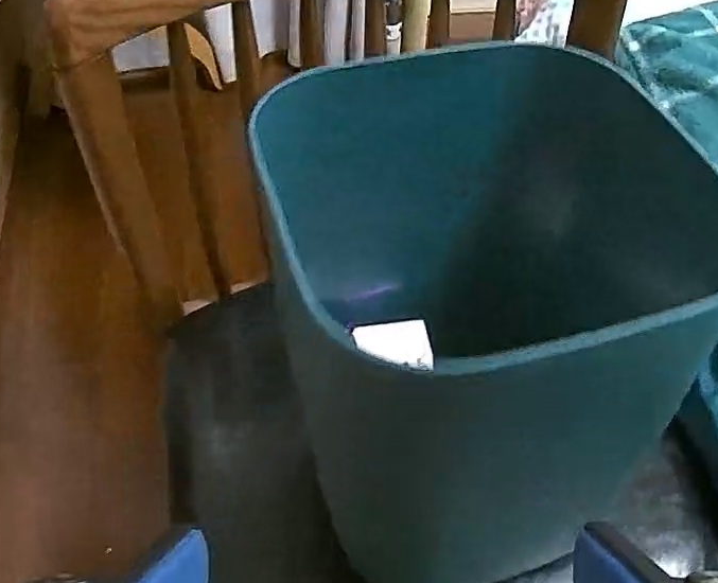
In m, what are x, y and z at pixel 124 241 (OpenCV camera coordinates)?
(-0.186, -0.041, 0.610)

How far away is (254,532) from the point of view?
0.541 metres

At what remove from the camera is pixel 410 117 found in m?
0.462

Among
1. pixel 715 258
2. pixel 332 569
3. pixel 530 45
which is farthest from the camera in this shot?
pixel 332 569

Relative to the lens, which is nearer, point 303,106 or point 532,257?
point 303,106

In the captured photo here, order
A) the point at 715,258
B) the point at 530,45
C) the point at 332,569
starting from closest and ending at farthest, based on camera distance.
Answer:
the point at 715,258 < the point at 530,45 < the point at 332,569

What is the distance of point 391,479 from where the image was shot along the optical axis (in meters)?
0.356

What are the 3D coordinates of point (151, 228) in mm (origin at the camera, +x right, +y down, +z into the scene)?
(-165, -51, 616)

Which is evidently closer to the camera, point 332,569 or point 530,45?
point 530,45

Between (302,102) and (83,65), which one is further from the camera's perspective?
(83,65)

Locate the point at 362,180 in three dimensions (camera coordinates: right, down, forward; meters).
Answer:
(0.002, -0.068, 0.482)

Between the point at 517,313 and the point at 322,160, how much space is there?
194mm

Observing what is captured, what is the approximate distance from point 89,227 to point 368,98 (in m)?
1.009

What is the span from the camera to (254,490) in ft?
1.844

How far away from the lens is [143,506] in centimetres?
101.9

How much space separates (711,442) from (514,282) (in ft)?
0.663

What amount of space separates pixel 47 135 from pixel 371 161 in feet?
3.992

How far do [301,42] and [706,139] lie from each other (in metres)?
1.064

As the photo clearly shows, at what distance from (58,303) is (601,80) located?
40.46 inches

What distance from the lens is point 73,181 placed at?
1.403m

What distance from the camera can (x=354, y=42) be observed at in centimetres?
151.1

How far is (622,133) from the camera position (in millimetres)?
431

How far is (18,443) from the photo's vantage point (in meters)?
1.073
